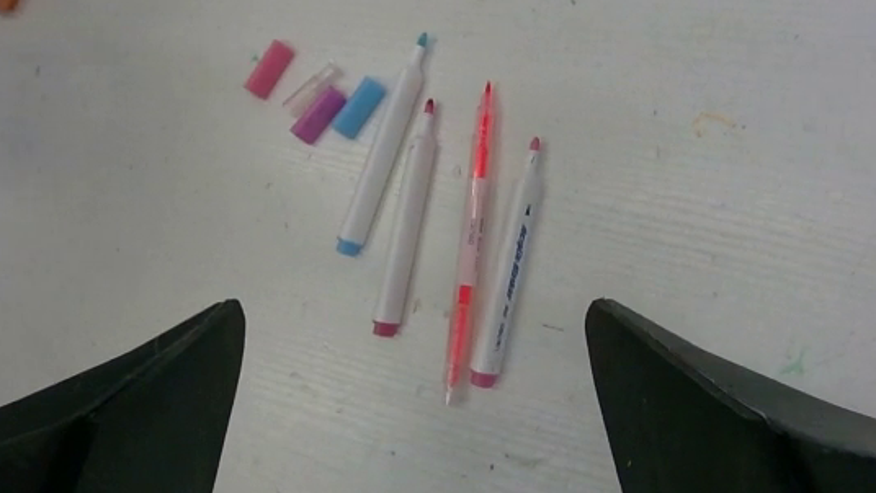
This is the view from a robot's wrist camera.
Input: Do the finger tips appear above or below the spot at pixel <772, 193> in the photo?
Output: below
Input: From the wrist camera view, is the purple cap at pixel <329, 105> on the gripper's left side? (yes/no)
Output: yes
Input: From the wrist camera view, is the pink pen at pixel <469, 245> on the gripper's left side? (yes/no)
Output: no
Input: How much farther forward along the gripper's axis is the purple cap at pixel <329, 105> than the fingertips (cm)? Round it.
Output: ~16 cm
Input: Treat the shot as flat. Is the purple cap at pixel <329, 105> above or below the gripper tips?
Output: above
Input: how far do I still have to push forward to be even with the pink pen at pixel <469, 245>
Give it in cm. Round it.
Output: ~9 cm
